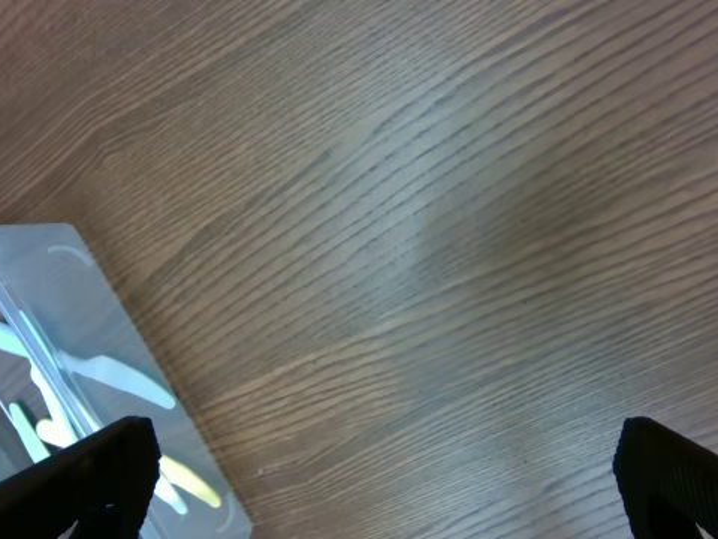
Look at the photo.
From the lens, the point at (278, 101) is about 13.1 inches away.
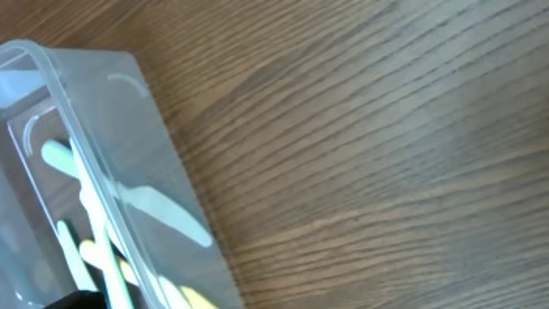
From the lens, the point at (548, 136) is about 11.6 inches away.
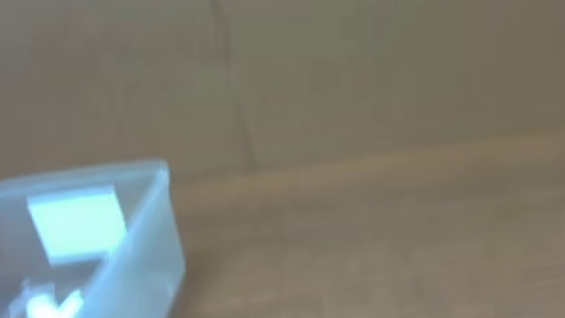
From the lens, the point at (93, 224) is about 18.9 inches away.
